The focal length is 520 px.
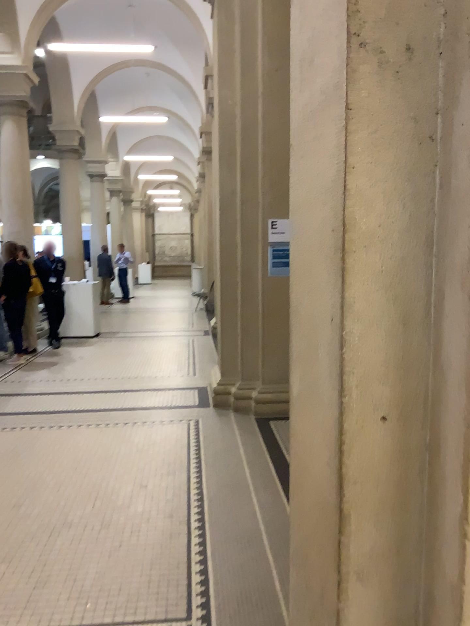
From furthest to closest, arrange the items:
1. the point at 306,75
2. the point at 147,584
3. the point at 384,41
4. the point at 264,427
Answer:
the point at 264,427, the point at 147,584, the point at 306,75, the point at 384,41

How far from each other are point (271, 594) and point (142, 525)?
91 centimetres

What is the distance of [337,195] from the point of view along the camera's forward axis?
1.03 meters

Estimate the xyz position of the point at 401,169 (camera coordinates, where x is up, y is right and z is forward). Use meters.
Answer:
(0.28, 0.32, 1.02)

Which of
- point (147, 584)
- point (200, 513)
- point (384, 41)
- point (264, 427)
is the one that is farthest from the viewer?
point (264, 427)

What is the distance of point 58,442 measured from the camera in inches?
168

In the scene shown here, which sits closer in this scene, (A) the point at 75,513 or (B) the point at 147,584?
(B) the point at 147,584

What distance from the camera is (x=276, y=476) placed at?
353 cm

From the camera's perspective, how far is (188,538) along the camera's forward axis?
2783 mm

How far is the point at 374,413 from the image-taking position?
1068 millimetres

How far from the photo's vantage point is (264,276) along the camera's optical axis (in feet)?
15.8

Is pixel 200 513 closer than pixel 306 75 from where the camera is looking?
No

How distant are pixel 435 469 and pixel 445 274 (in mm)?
386

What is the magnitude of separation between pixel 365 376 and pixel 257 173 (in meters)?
3.94

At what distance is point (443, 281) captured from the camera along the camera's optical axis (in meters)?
0.99

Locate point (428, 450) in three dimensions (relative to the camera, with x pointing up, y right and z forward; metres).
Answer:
(-0.29, 0.39, 1.07)

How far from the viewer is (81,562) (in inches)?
101

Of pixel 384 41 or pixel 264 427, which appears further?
pixel 264 427

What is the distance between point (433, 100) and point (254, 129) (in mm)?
4022

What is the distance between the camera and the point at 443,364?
1001 mm

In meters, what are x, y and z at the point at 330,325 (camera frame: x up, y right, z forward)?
(-0.03, 0.20, 1.09)

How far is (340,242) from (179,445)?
3.38m

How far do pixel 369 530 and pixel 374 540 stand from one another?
2cm
